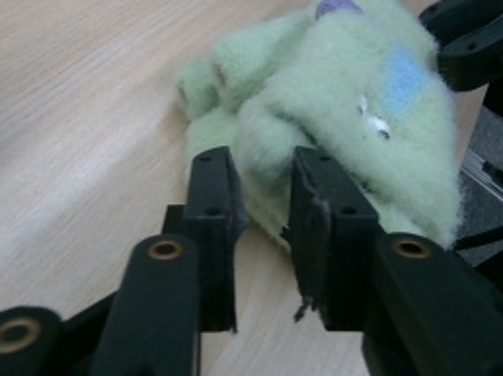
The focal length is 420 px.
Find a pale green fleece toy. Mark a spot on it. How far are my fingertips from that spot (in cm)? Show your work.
Where the fingertips would meet: pixel (264, 180), depth ≈ 11.4 cm
Pale green fleece toy: pixel (320, 80), depth ≈ 10.1 cm
Ahead = object depth - fingertip depth = 10.1 - 11.4 = -1.3 cm
Right of the fingertips ≈ 1.2 cm
Down from the fingertips ≈ -2.4 cm
Total distance = √(ahead² + right² + down²) = √((-1.3)² + 1.2² + (-2.4)²) = 3.0 cm
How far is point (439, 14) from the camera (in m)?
0.176
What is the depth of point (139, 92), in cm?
15.4
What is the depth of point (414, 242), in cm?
6.7
